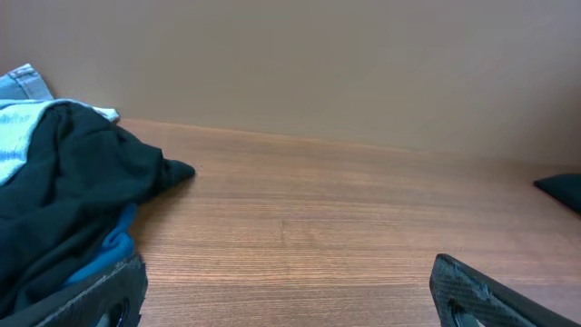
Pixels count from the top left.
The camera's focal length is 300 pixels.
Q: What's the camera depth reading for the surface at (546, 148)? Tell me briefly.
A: From where the picture was taken, the surface at (546, 148) is about 0.765 metres away.
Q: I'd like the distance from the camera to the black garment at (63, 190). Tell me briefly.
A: In this image, the depth of the black garment at (63, 190) is roughly 0.268 metres.
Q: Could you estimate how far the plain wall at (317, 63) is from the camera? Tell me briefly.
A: Measured from the camera, the plain wall at (317, 63) is 0.566 metres away.
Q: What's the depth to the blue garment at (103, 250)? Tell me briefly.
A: The blue garment at (103, 250) sits 0.261 metres from the camera.
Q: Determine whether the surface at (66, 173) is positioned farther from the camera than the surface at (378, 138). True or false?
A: False
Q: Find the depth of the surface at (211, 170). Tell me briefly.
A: In camera coordinates, the surface at (211, 170) has a depth of 0.467 metres.
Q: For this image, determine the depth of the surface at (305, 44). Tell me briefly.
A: The surface at (305, 44) appears at a camera distance of 0.545 metres.
